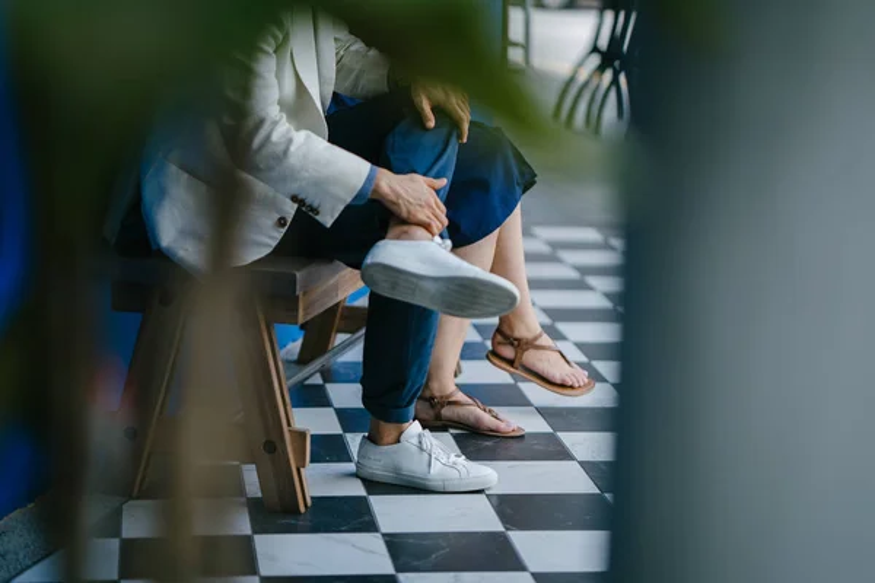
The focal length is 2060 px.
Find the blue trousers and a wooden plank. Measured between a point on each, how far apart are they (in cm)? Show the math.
Blue trousers: pixel (369, 225), depth ≈ 404.7 cm
Wooden plank: pixel (267, 416), depth ≈ 398.2 cm
Difference in the image plane ≈ 41.9 cm
Depth difference = 404.7 − 398.2 = 6.5 cm
Distance = √(difference in the image plane² + depth difference²) = √(41.9² + 6.5²) = 42.4 cm
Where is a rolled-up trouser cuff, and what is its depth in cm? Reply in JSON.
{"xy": [390, 413], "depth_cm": 425.5}
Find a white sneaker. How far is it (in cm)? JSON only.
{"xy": [436, 280], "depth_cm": 376.0}
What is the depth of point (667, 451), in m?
2.407
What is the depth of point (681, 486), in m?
2.419
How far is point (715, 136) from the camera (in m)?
2.342
